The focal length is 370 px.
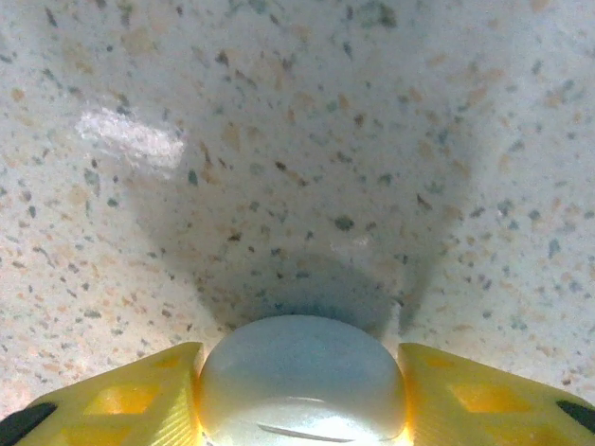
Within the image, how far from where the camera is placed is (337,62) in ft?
0.191

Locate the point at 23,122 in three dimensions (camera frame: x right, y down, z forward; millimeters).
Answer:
(-51, -19, 68)

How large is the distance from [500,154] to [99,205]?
7.8 centimetres

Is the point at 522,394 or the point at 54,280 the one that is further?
the point at 54,280

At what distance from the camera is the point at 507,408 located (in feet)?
0.223

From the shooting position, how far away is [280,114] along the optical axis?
2.50 inches

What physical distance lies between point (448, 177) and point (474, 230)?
0.044ft

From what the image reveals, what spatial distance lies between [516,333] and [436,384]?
3.3 cm

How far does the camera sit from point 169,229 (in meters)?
0.079

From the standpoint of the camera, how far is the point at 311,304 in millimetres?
88

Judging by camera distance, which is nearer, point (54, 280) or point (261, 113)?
point (261, 113)

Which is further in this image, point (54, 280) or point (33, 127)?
point (54, 280)

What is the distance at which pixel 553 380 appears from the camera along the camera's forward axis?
96 millimetres

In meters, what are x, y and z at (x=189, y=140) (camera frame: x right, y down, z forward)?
(-0.020, -0.015, 0.068)

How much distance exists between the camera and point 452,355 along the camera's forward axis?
0.264 ft

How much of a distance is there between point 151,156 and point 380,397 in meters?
0.065

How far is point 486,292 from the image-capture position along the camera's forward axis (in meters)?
0.082

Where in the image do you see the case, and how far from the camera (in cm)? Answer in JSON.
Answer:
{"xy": [301, 378], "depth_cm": 7.1}
